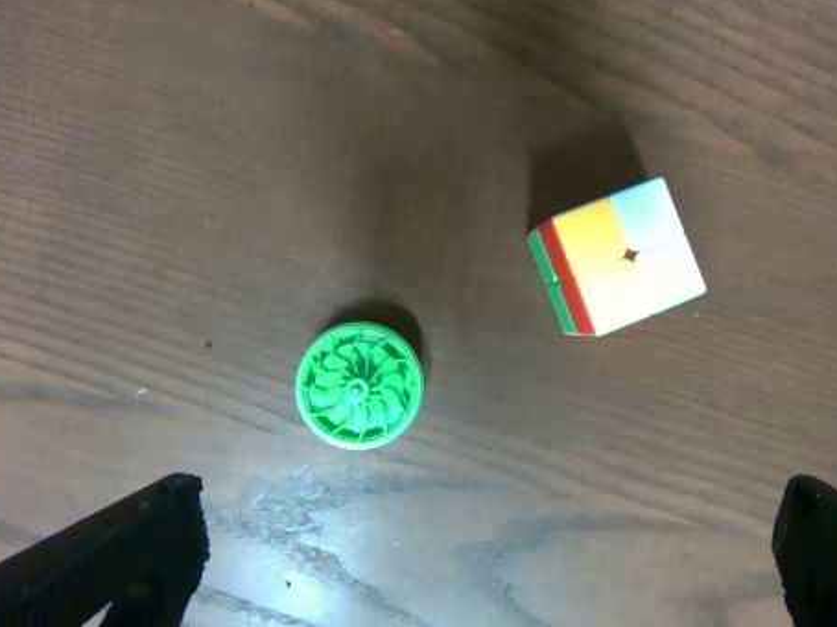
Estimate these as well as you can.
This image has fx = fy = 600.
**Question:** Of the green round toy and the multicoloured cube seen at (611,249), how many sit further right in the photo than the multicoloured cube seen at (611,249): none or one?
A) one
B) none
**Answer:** B

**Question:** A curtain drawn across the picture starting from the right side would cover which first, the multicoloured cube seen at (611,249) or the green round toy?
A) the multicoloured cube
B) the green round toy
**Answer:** A

